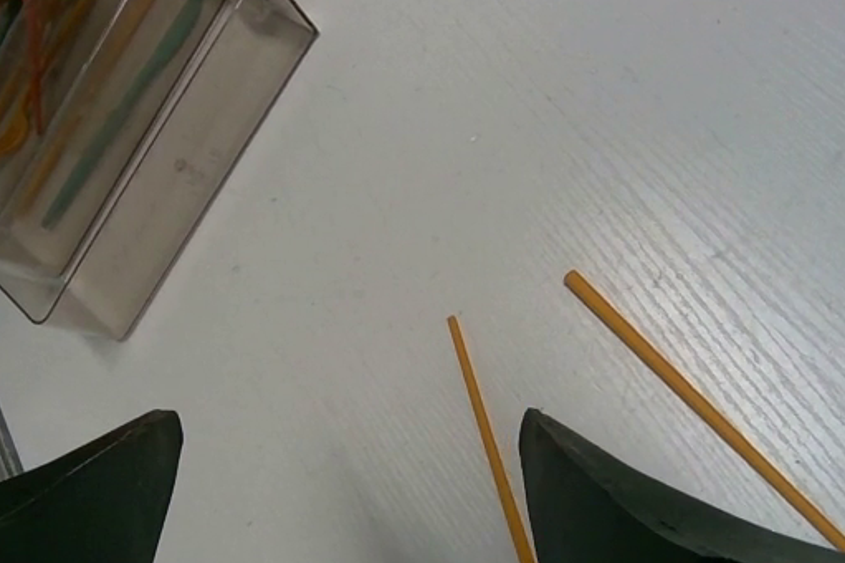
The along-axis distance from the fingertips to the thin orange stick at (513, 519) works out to 47 mm.
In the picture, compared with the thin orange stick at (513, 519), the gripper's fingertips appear higher.
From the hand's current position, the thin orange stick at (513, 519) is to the right.
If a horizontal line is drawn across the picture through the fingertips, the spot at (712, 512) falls below it.
